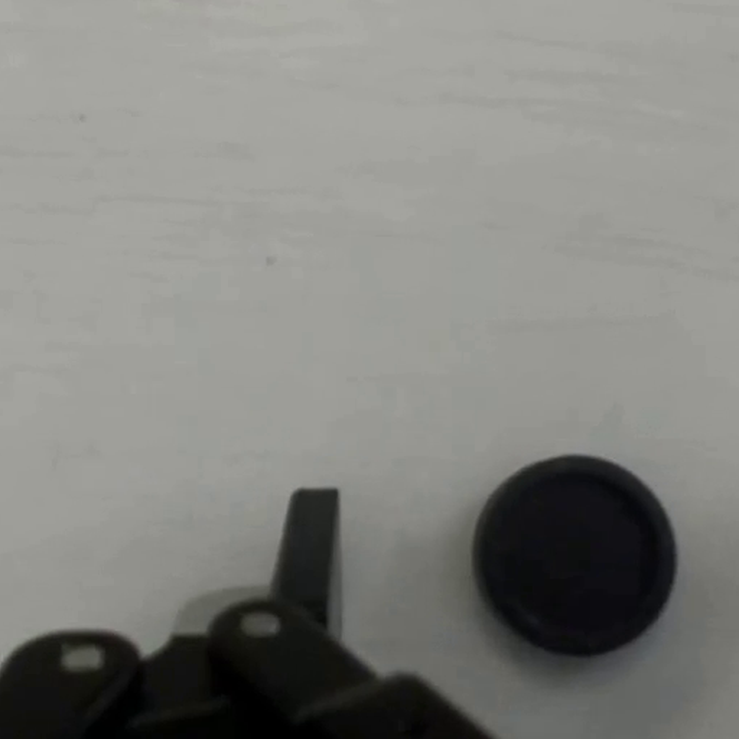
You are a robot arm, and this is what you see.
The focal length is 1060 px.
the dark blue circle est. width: 0.031 meters
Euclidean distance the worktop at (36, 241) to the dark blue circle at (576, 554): 0.100 meters
